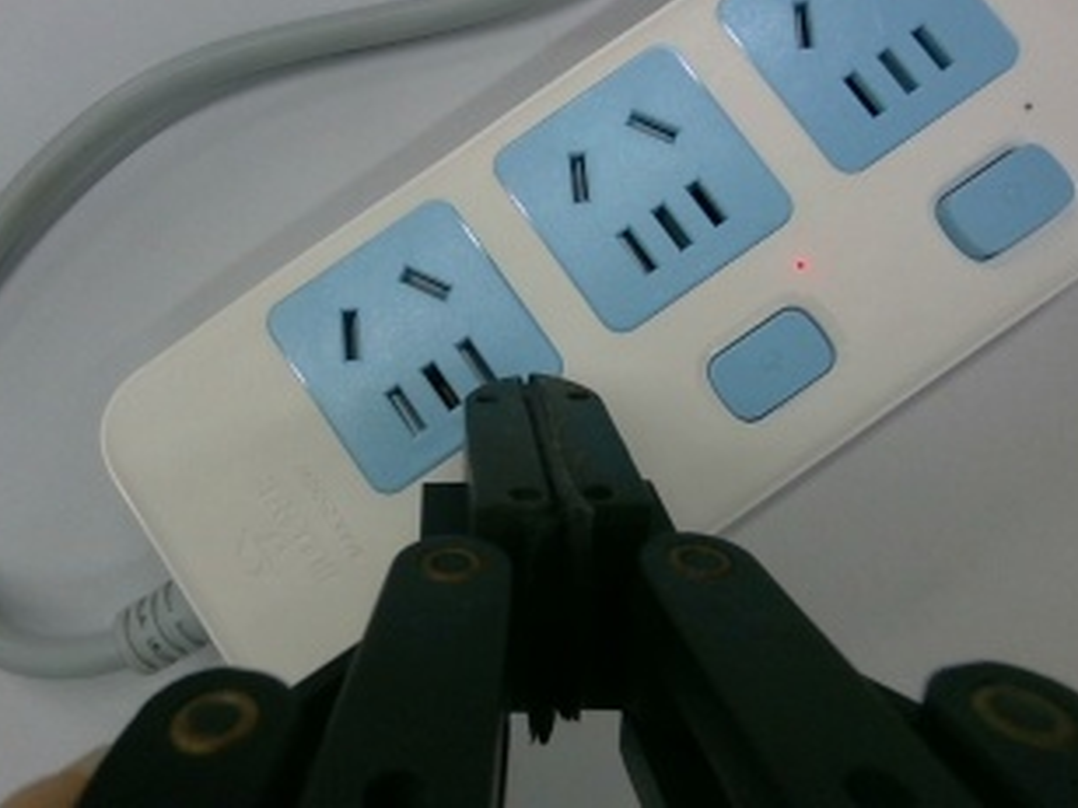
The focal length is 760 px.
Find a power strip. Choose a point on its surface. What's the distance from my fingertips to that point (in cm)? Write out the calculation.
Where the fingertips would meet: pixel (530, 439), depth ≈ 11.4 cm
Power strip: pixel (813, 183), depth ≈ 11.4 cm
Ahead = object depth − fingertip depth = 11.4 − 11.4 = 0.0 cm
Right of the fingertips ≈ 4.3 cm
Down from the fingertips ≈ -3.8 cm
Straight-line distance = √(ahead² + right² + down²) = √(0.0² + 4.3² + (-3.8)²) = 5.7 cm
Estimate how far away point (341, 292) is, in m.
0.117
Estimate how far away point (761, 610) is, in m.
0.064
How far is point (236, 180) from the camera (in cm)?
15.1
